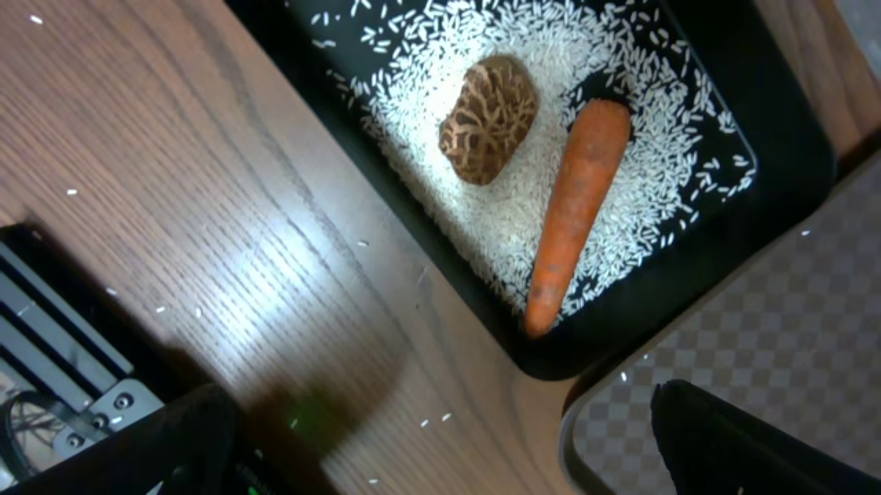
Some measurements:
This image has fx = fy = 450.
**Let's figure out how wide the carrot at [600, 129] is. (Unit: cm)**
I'd say 2.4 cm.

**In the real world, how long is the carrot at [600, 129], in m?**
Somewhere around 0.130 m.

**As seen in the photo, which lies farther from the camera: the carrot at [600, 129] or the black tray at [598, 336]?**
Farther: the black tray

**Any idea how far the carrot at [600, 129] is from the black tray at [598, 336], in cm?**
It's about 11.8 cm.

